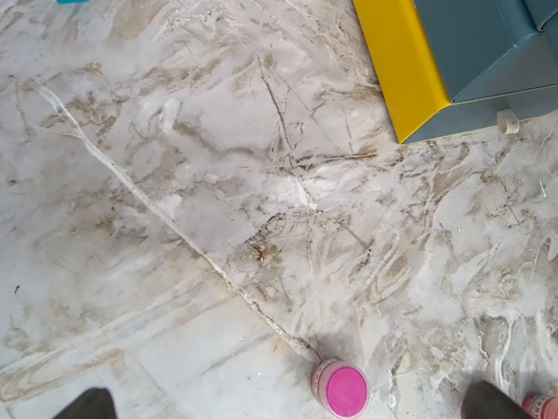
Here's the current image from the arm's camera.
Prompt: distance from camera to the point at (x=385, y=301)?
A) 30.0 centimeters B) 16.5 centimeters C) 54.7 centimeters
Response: A

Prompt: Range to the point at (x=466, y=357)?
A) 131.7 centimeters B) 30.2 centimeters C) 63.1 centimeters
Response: B

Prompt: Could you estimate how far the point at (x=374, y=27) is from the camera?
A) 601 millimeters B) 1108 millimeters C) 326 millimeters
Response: C

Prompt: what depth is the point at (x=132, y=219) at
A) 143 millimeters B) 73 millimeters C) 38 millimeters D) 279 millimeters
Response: D

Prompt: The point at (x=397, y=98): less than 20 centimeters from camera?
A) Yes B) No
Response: B

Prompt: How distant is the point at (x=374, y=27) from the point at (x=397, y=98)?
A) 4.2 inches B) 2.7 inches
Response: B

